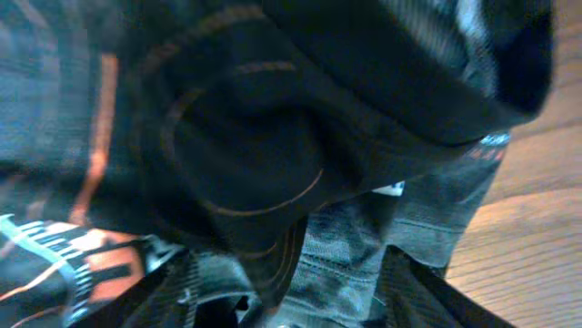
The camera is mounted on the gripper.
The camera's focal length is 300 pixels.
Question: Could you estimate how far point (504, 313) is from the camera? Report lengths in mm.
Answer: 152 mm

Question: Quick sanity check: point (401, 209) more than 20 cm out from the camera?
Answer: nope

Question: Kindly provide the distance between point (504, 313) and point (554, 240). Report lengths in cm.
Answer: 4.5 cm

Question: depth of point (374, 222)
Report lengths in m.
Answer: 0.109 m

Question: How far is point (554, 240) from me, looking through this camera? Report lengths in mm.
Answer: 141 mm

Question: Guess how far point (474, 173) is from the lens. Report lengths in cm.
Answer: 11.3 cm

